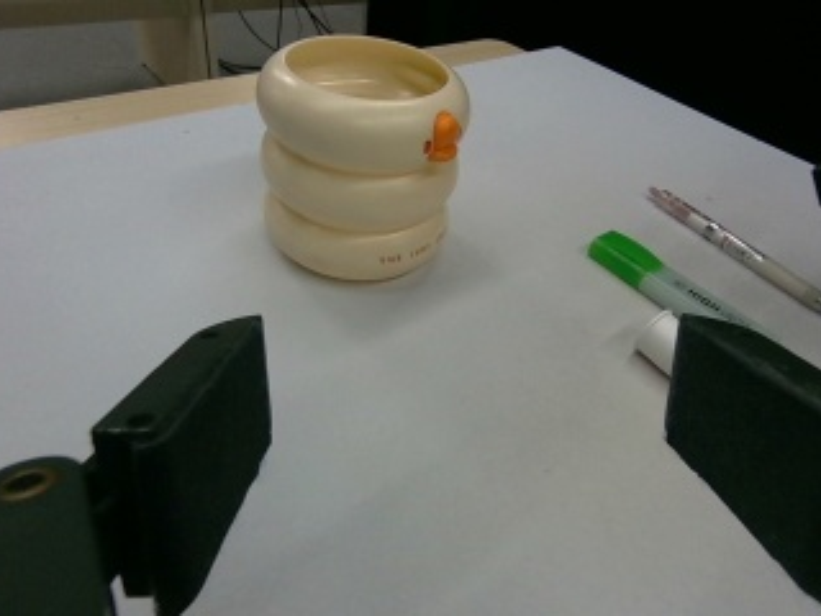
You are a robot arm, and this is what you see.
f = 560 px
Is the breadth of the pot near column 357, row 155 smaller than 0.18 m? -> yes
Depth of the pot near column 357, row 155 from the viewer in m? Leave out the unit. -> 0.243
